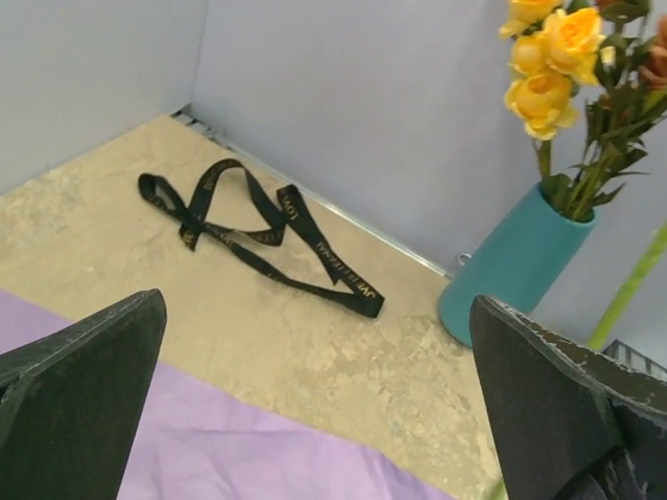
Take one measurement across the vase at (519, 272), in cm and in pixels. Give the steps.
Actual size ≈ 8.7 cm
Edges: (482, 242), (545, 293)
Apparent size = √((545 − 482)² + (293 − 242)²) = 81 px
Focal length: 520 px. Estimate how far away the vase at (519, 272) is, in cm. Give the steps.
Distance = focal length × actual size / apparent size = 520 × 8.7 / 81 = 55.9 cm
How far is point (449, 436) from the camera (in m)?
0.54
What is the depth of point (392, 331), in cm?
61.2
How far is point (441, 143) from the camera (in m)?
0.68
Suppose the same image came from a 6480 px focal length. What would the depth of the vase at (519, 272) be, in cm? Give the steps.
Distance = focal length × actual size / apparent size = 6480 × 8.7 / 81 = 696.0 cm
